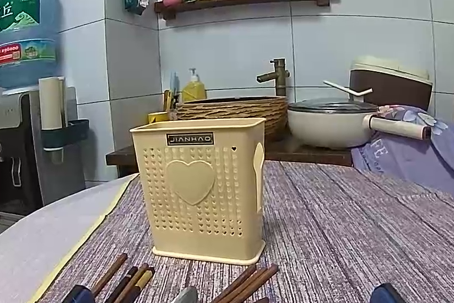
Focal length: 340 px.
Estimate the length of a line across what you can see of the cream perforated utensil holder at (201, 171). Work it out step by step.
Real span ≈ 13.6 cm
Edge pixels: (143, 191), (262, 191)
Apparent span = 262 - 143 = 119 px
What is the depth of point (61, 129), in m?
0.981
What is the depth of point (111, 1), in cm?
104.7
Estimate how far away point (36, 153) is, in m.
0.976
